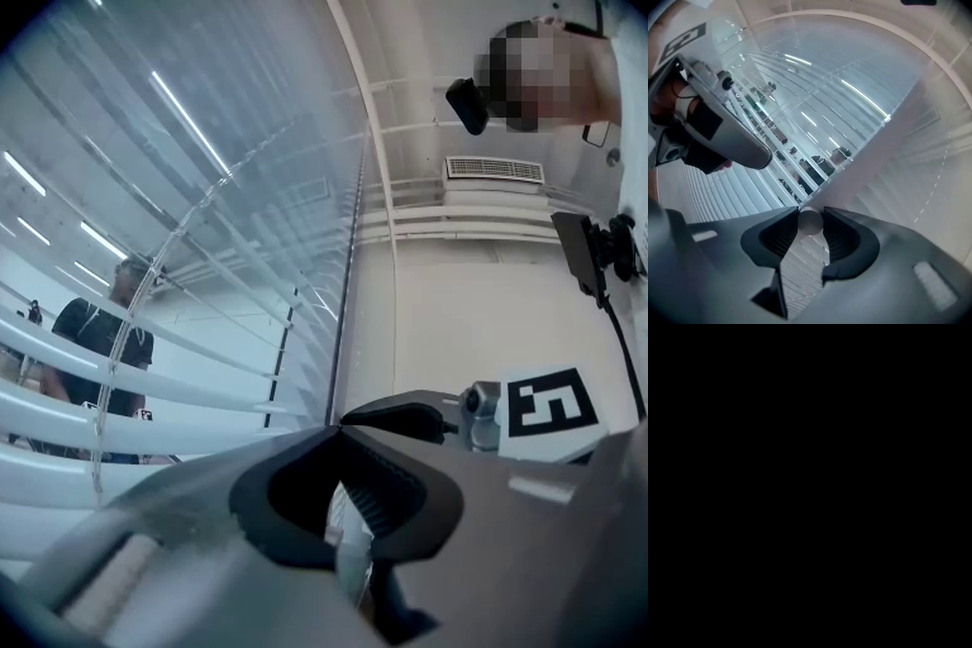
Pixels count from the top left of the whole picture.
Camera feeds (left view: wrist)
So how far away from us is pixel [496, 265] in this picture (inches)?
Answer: About 57.5 in from the camera.
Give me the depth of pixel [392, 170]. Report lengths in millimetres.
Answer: Its depth is about 1641 mm.
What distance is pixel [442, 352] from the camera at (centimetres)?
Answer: Roughly 135.2 cm.
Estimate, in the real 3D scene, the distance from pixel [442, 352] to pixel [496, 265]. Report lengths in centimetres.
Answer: 115.2 cm
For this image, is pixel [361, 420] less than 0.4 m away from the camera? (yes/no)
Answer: yes
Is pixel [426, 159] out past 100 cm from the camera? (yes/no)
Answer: yes
